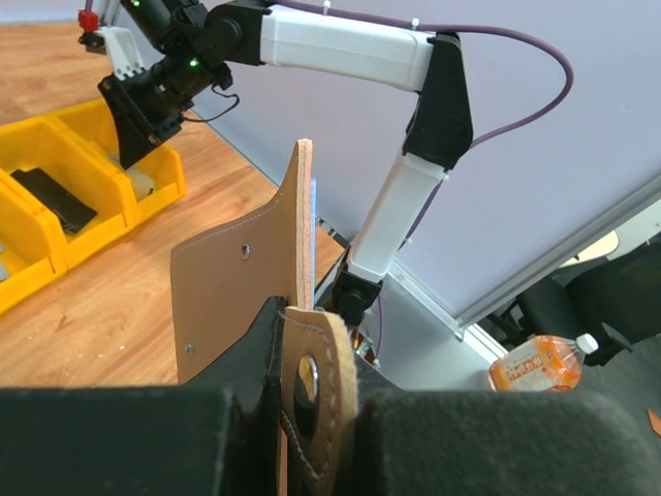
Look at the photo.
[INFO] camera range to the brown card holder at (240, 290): 18 centimeters.
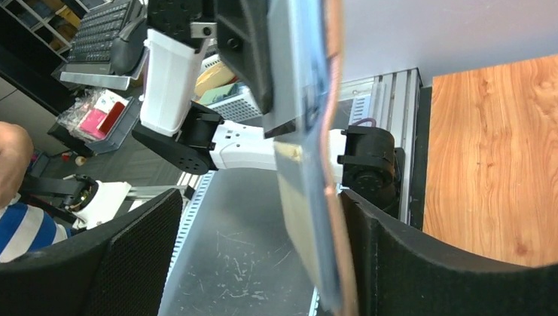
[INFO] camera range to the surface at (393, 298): 8 centimeters.
